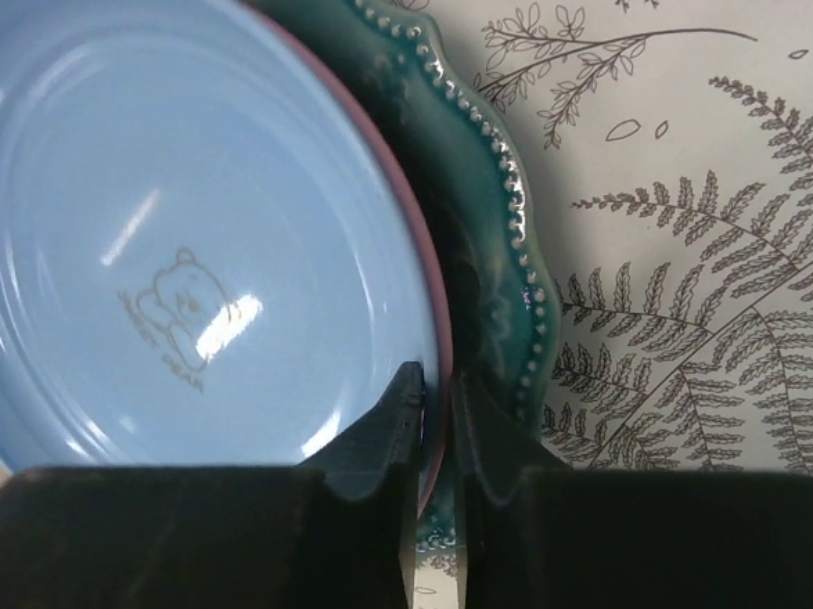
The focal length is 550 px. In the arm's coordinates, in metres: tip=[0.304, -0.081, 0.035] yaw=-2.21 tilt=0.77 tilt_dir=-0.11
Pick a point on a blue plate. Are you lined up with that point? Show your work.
Blue plate: at (213, 291)
Where the gripper would land if it went straight down: (473, 350)
Offset right in the image: about -0.076 m
Offset up in the image: about 0.017 m
Image right, in the arm's axes = (cos(yaw), sin(yaw)) = (cos(-2.21), sin(-2.21)) = (-0.597, -0.803)
Image up, in the arm's axes = (-sin(yaw), cos(yaw)) = (0.803, -0.597)
Move = offset right * image right + offset up * image up = -0.076 * (-0.597, -0.803) + 0.017 * (0.803, -0.597) = (0.059, 0.051) m
New position = tip + move = (0.304, -0.081) + (0.059, 0.051) = (0.363, -0.030) m
Distance to move = sqrt(0.059^2 + 0.051^2) = 0.078 m
Lined up (within 0.02 m)? 0.078 >= 0.02, so no
